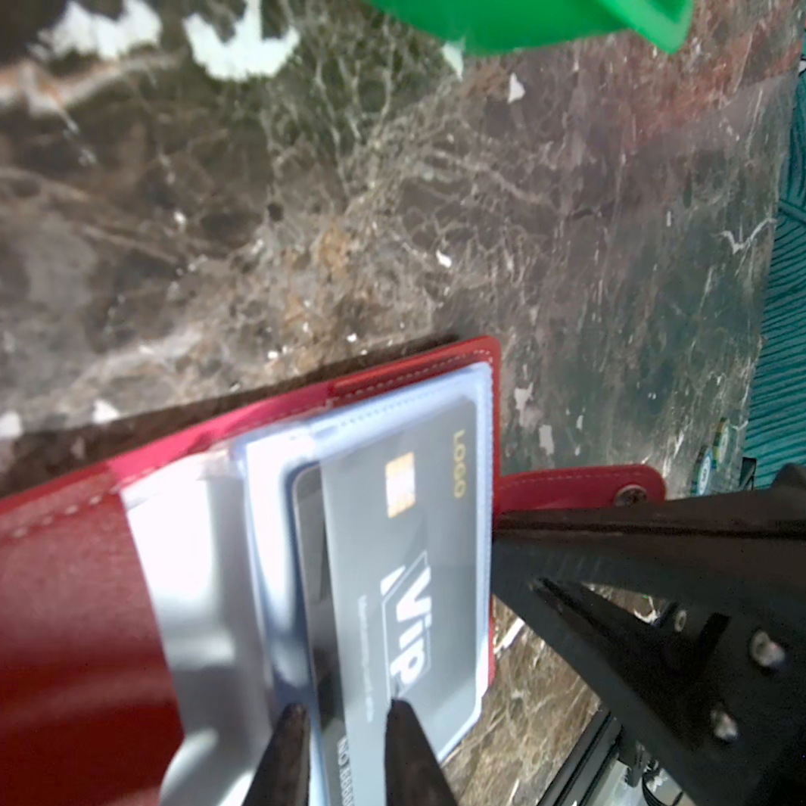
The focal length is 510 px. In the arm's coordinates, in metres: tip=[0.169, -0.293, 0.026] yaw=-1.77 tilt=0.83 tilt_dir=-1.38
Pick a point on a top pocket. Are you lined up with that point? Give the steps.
Top pocket: at (416, 566)
Going straight down, the gripper lands at: (321, 720)
Error right in the picture ≈ 0.028 m
Error up in the picture ≈ 0.021 m
Picture right, in the arm's axes = (cos(yaw), sin(yaw)) = (cos(-1.77), sin(-1.77)) = (-0.198, -0.980)
Picture up, in the arm's axes = (-sin(yaw), cos(yaw)) = (0.980, -0.198)
Move = error right × picture right + error up × picture up = 0.028 × (-0.198, -0.980) + 0.021 × (0.980, -0.198) = (0.015, -0.032) m
Goal = tip + move = (0.169, -0.293) + (0.015, -0.032) = (0.184, -0.325) m
Distance to move = √(0.015² + (-0.032)²) = 0.035 m
Lined up (within 0.02 m)? 0.035 ≥ 0.02, so no
